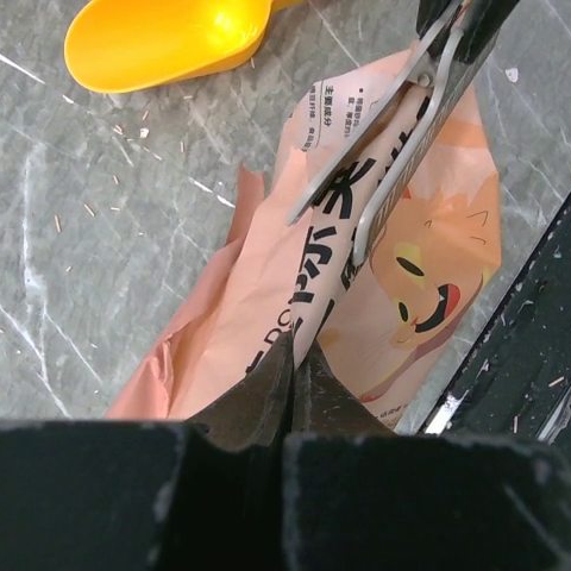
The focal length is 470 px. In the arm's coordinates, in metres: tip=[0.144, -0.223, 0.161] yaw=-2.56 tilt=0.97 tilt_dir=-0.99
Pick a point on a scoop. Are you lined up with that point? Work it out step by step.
Scoop: pixel (124, 44)
Where the gripper would land if lowered vertically: (312, 336)
Gap right in the picture ≈ -0.107 m
Gap up in the picture ≈ 0.165 m
Picture right, in the arm's axes = (cos(yaw), sin(yaw)) = (cos(-2.56), sin(-2.56)) = (-0.836, -0.549)
Picture up, in the arm's axes = (-sin(yaw), cos(yaw)) = (0.549, -0.836)
Move = gap right × picture right + gap up × picture up = -0.107 × (-0.836, -0.549) + 0.165 × (0.549, -0.836) = (0.180, -0.079) m
Target = tip + move = (0.144, -0.223) + (0.180, -0.079) = (0.324, -0.302) m
Length of the move = √(0.180² + (-0.079)²) = 0.197 m
Lined up (within 0.02 m)? 0.197 ≥ 0.02, so no
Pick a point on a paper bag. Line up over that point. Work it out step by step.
Paper bag: pixel (383, 318)
Where the gripper would land if lowered vertically: (312, 336)
Gap right in the picture ≈ 0.031 m
Gap up in the picture ≈ 0.009 m
Picture right, in the arm's axes = (cos(yaw), sin(yaw)) = (cos(-2.56), sin(-2.56)) = (-0.836, -0.549)
Picture up, in the arm's axes = (-sin(yaw), cos(yaw)) = (0.549, -0.836)
Move = gap right × picture right + gap up × picture up = 0.031 × (-0.836, -0.549) + 0.009 × (0.549, -0.836) = (-0.021, -0.025) m
Target = tip + move = (0.144, -0.223) + (-0.021, -0.025) = (0.123, -0.248) m
Length of the move = √((-0.021)² + (-0.025)²) = 0.033 m
Lined up to begin with (within 0.02 m)? 0.033 ≥ 0.02, so no
